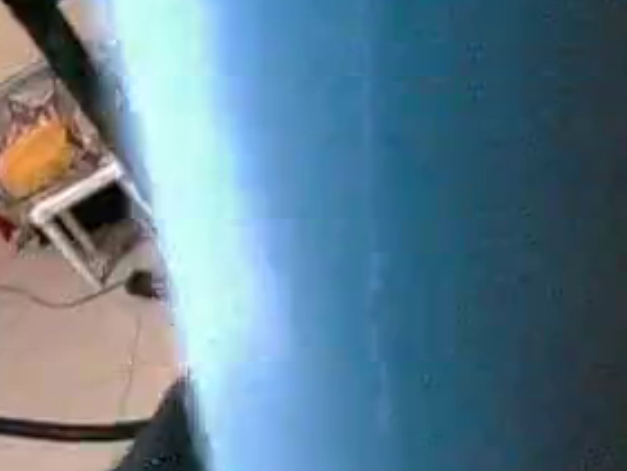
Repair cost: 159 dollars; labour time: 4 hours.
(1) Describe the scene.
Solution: A large, blurry blue surface with a bright glare along its left edge fills most of the view. On the left there is a pale floor with cords, and a white frame near a rounded yellow-orange item.
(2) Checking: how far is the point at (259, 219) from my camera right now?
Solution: It's roughly 47 mm from the lens.
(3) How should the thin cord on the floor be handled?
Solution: Lift it gently and avoid pulling or snagging it.
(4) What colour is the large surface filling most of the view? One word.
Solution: Blue
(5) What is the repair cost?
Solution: 159 dollars
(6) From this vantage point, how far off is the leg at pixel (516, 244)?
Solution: Close to 43 mm.
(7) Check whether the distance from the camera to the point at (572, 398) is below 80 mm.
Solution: yes
